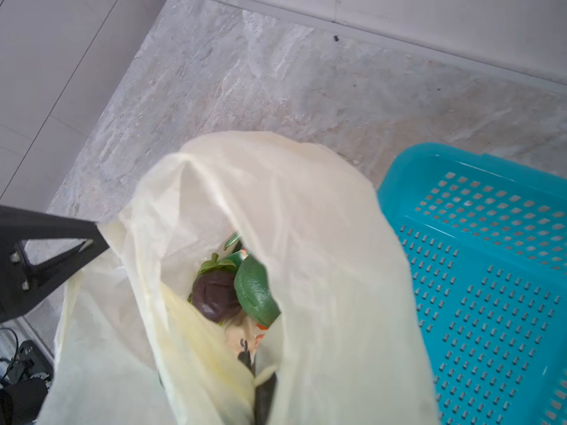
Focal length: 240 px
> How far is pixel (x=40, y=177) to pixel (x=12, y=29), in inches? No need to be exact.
10
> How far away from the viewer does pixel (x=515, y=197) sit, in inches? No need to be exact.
10
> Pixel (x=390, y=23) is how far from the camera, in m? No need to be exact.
0.36
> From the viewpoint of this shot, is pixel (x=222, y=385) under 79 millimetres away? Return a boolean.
False
